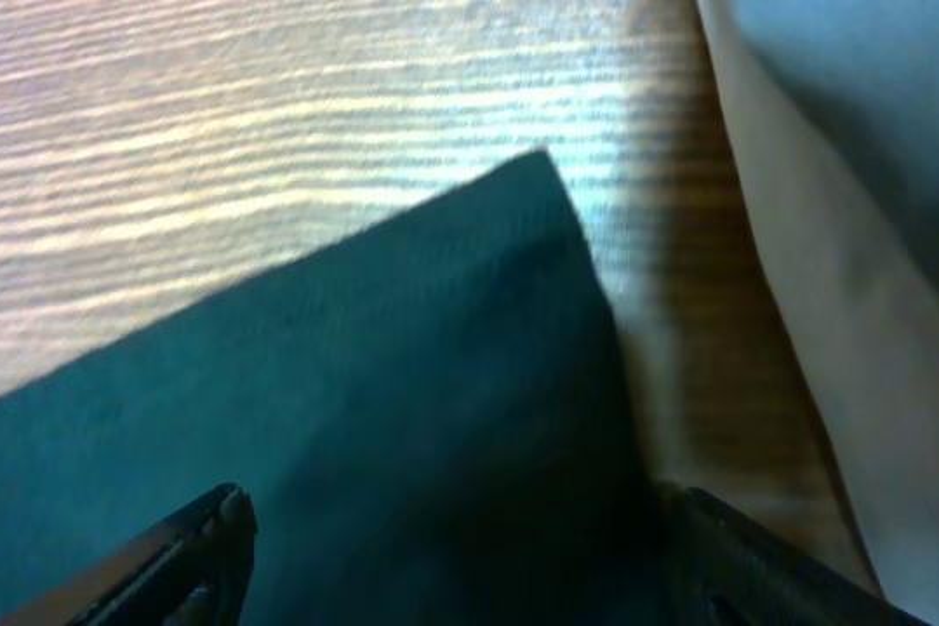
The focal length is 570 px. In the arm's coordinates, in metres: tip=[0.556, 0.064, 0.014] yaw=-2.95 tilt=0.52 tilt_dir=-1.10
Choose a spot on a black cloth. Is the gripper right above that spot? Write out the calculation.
Black cloth: pixel (386, 385)
Going straight down, the gripper lands at: (471, 490)
Error right in the picture ~ -0.018 m
Error up in the picture ~ 0.021 m
Picture right, in the arm's axes = (cos(yaw), sin(yaw)) = (cos(-2.95), sin(-2.95)) = (-0.982, -0.190)
Picture up, in the arm's axes = (-sin(yaw), cos(yaw)) = (0.190, -0.982)
Move = error right * picture right + error up * picture up = -0.018 * (-0.982, -0.190) + 0.021 * (0.190, -0.982) = (0.022, -0.017) m
New position = tip + move = (0.556, 0.064) + (0.022, -0.017) = (0.578, 0.047) m
Length of the move = sqrt(0.022**2 + (-0.017)**2) = 0.028 m
Lined up (within 0.02 m)? 0.028 >= 0.02, so no
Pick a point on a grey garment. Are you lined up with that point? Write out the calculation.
Grey garment: pixel (854, 244)
Going straight down, the gripper lands at: (471, 490)
Error right in the picture ~ 0.068 m
Error up in the picture ~ 0.047 m
Picture right, in the arm's axes = (cos(yaw), sin(yaw)) = (cos(-2.95), sin(-2.95)) = (-0.982, -0.190)
Picture up, in the arm's axes = (-sin(yaw), cos(yaw)) = (0.190, -0.982)
Move = error right * picture right + error up * picture up = 0.068 * (-0.982, -0.190) + 0.047 * (0.190, -0.982) = (-0.058, -0.059) m
New position = tip + move = (0.556, 0.064) + (-0.058, -0.059) = (0.498, 0.005) m
Length of the move = sqrt((-0.058)**2 + (-0.059)**2) = 0.083 m
Lined up (within 0.02 m)? 0.083 >= 0.02, so no
